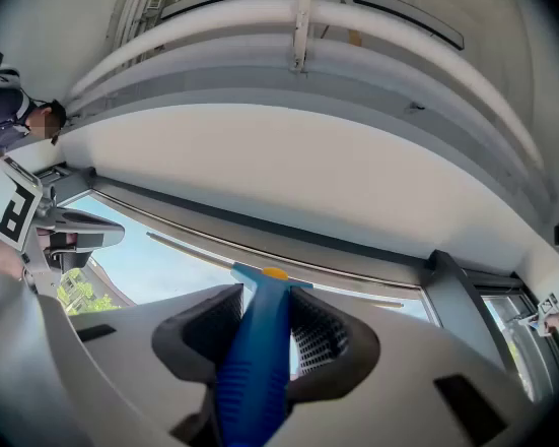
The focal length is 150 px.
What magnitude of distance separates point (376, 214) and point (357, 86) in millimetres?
476

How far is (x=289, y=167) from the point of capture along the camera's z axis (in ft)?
1.106

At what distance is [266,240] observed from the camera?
1.369 ft

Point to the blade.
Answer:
(277, 276)

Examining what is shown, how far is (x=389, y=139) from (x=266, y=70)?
1.714 feet

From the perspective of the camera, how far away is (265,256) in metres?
0.424

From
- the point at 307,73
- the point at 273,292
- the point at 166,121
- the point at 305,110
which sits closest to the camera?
the point at 273,292

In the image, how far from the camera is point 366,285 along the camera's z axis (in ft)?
1.338

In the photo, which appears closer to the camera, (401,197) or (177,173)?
(401,197)

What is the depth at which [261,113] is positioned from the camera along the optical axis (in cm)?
28.5

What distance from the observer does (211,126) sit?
31.4cm

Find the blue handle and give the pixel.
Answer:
[254, 355]

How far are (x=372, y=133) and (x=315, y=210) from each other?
219 millimetres

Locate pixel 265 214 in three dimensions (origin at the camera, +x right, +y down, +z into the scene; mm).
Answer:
(-38, -23, 414)

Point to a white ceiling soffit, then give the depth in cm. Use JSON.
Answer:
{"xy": [283, 168], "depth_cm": 34.1}

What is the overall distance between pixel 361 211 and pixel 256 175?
0.275m

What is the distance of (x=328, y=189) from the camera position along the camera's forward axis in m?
0.348

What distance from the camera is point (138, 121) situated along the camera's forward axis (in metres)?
0.321

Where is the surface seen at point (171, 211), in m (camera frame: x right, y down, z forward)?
(-0.356, -0.035, 0.442)
